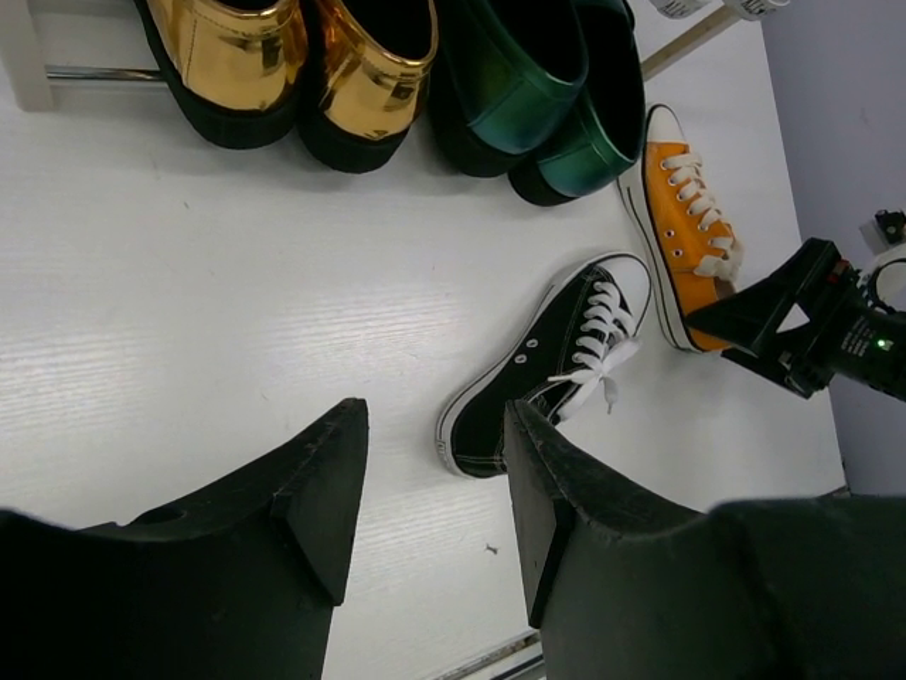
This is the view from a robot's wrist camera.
distance, fingertips to the black sneaker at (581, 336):
0.285 m
the orange shoe at (694, 247) approach depth from the fingertips:
0.312 m
the orange shoe at (694, 247) left-right offset from the fingertips:
right 0.227 m
